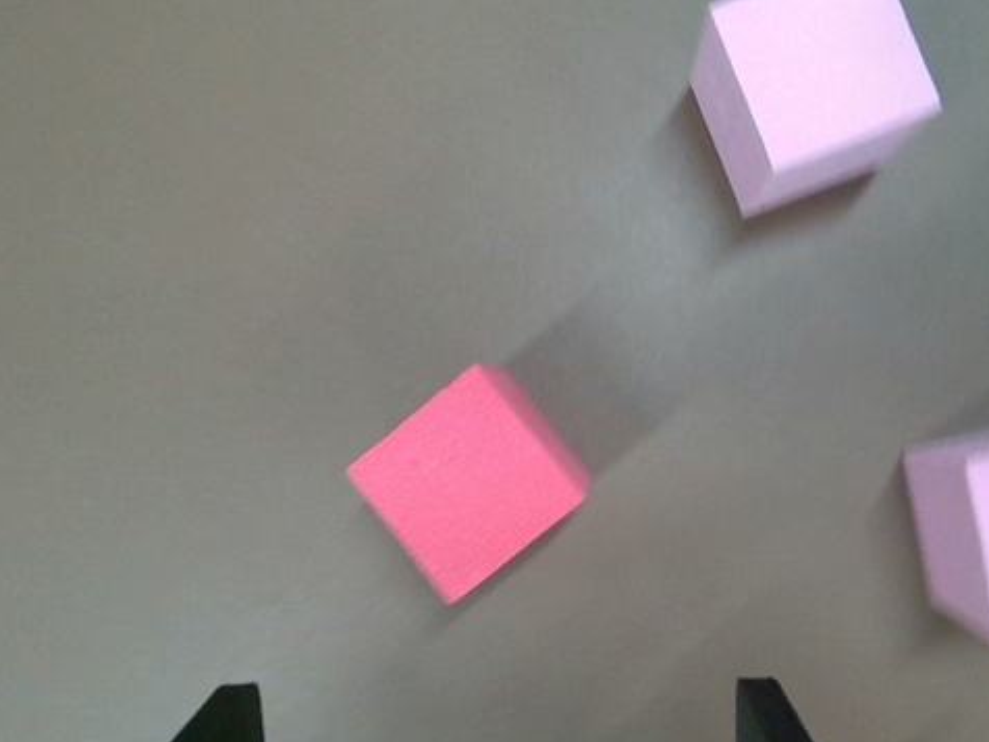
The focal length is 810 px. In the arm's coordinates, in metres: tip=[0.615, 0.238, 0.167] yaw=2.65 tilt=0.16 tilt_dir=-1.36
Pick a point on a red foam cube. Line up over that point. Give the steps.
Red foam cube: pixel (476, 474)
Spot straight below the gripper: (568, 547)
Gap right in the image ≈ -0.026 m
Gap up in the image ≈ 0.035 m
Image right, in the arm's axes = (cos(yaw), sin(yaw)) = (cos(2.65), sin(2.65)) = (-0.882, 0.472)
Image up, in the arm's axes = (-sin(yaw), cos(yaw)) = (-0.472, -0.882)
Move = gap right · image right + gap up · image up = -0.026 · (-0.882, 0.472) + 0.035 · (-0.472, -0.882) = (0.006, -0.043) m
Target = tip + move = (0.615, 0.238) + (0.006, -0.043) = (0.621, 0.195) m
Length of the move = √(0.006² + (-0.043)²) = 0.043 m
Lined up before moving (within 0.02 m)? 0.043 ≥ 0.02, so no
